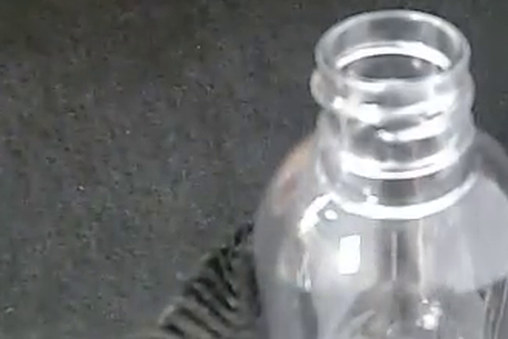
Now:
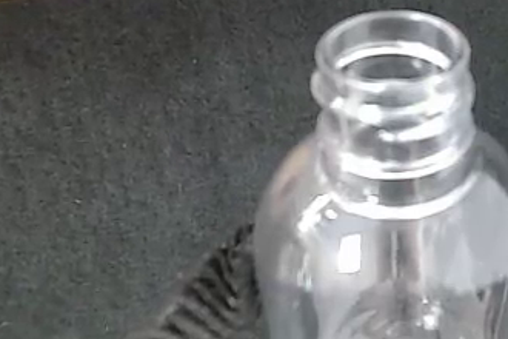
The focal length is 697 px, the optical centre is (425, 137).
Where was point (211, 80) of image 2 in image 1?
[215, 66]
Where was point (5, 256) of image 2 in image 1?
[9, 243]
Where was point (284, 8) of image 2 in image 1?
out of view
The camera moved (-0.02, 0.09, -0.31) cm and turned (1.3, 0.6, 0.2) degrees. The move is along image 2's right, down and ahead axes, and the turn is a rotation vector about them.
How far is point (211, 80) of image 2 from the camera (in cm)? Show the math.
Same point in image 1: (215, 66)
Lens distortion: small
With the camera's turn undone = (215, 66) rotated by (-1.3, -0.6, -0.2) degrees = (207, 82)
Disparity in x = 207 - 211 = -4 px, too small to triangulate
Estimated depth: about 20.8 cm
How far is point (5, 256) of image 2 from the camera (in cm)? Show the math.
Same point in image 1: (9, 243)
Lens distortion: small
With the camera's turn undone = (9, 243) rotated by (-1.3, -0.6, -0.2) degrees = (-2, 261)
Disparity in x = -2 - 5 = -7 px, too small to triangulate
Estimated depth: about 21.9 cm
